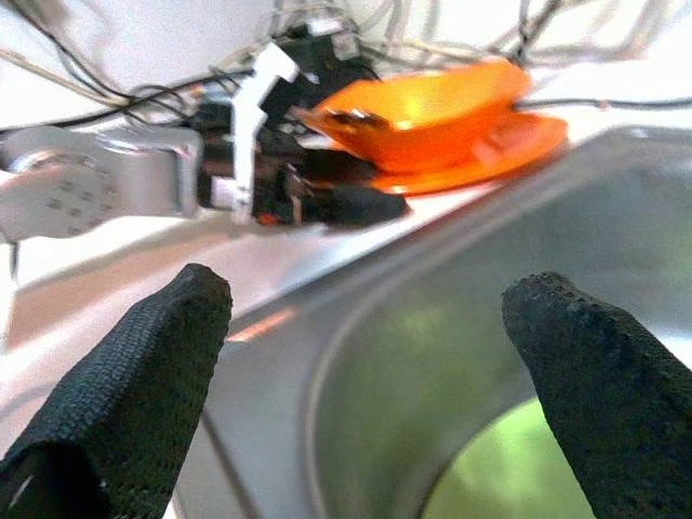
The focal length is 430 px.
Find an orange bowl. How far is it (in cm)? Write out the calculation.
Pixel: (434, 123)
Edges: (326, 134), (509, 107)
Span in the image = sqrt((509 - 326)^2 + (134 - 107)^2) = 185 px
True span ≈ 13.6 cm
Depth = focal length * true span / span in the image = 430 * 13.6 / 185 = 31.6 cm
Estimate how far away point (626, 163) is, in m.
0.307
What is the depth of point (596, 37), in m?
0.422
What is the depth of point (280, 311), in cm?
22.6
